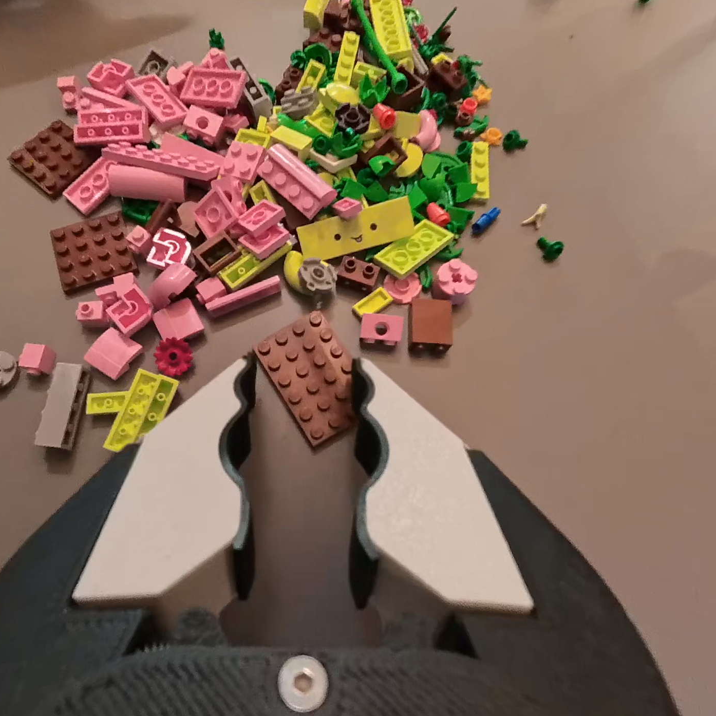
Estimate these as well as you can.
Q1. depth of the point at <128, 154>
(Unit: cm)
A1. 17.6

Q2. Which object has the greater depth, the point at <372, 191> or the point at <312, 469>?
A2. point at <372, 191>

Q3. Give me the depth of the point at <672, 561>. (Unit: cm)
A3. 15.5

